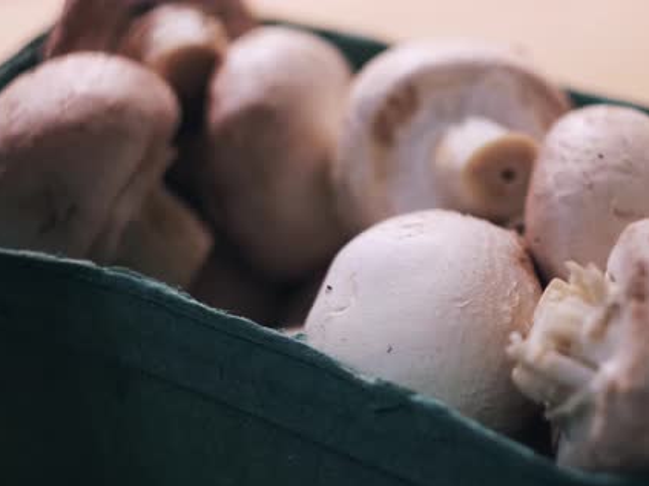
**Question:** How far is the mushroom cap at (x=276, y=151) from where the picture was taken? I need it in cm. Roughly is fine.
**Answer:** 32 cm.

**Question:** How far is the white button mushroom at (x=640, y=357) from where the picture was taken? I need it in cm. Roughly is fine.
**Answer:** 21 cm.

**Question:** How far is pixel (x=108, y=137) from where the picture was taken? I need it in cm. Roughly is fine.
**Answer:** 29 cm.

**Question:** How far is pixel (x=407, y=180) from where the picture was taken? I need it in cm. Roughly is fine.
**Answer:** 31 cm.

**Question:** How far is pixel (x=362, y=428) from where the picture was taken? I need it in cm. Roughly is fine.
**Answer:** 24 cm.

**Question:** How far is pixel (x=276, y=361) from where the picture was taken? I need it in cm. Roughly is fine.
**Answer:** 24 cm.

